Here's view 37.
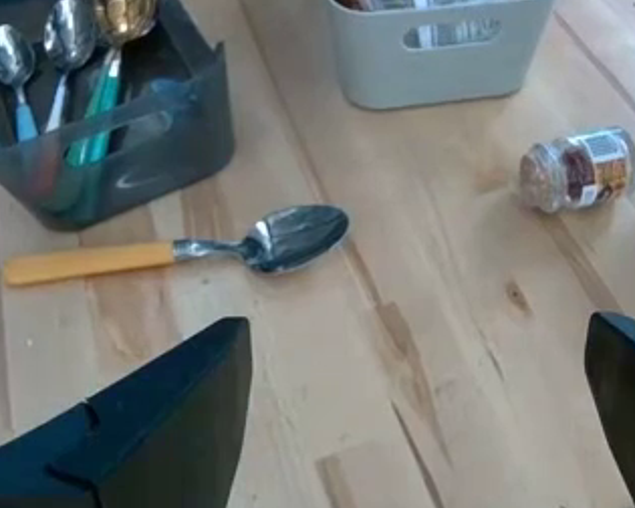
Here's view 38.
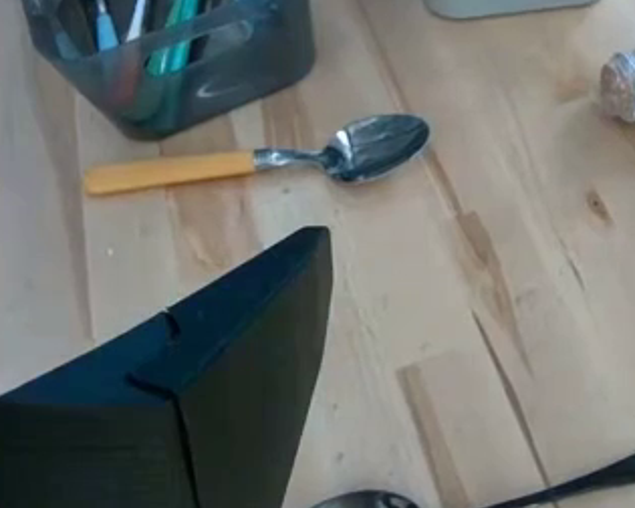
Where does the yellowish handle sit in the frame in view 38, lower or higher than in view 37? higher
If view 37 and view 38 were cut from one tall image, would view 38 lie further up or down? down
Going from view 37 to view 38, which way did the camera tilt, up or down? down
